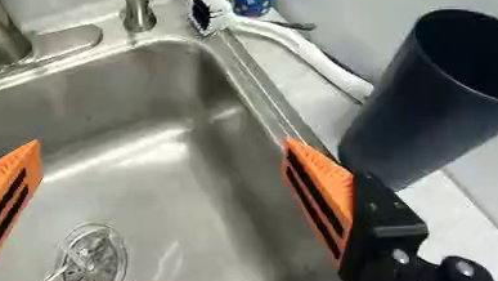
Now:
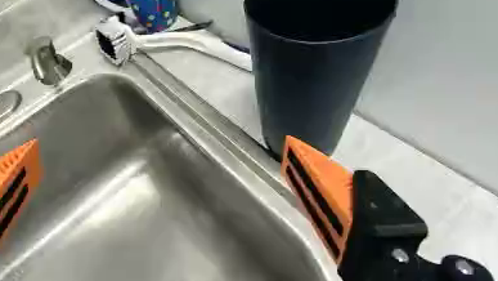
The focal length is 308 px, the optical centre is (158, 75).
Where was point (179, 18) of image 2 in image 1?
[272, 11]
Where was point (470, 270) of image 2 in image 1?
on the gripper
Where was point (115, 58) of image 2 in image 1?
[205, 29]
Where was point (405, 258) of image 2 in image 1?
on the gripper
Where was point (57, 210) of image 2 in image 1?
[96, 145]
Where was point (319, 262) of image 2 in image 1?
hidden
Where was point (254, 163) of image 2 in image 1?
hidden
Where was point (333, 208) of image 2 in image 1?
on the gripper
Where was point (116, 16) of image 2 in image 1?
out of view
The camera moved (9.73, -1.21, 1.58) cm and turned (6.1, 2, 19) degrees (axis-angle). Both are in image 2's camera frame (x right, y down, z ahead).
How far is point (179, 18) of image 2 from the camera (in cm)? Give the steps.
Match in image 1: (272, 11)
Lens distortion: small
Without the rotation = (272, 11) rotated by (-6.1, -2, -19) degrees = (237, 14)
Disparity in x = 237 − 179 = 58 px
Pixels from centre = 237 − 158 = 79 px
Depth = (focal length × move right − pixels from centre × move ahead) ÷ disparity = (308 × 9.73 − 79 × 1.58) ÷ 58 = (2996.84 − 124.82) ÷ 58 = 2872.02 ÷ 58 = 49.5 cm
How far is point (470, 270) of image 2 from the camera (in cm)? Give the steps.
Match in image 1: it moves with the camera, so can't triangulate
Depth by eye ≈ 9.6 cm
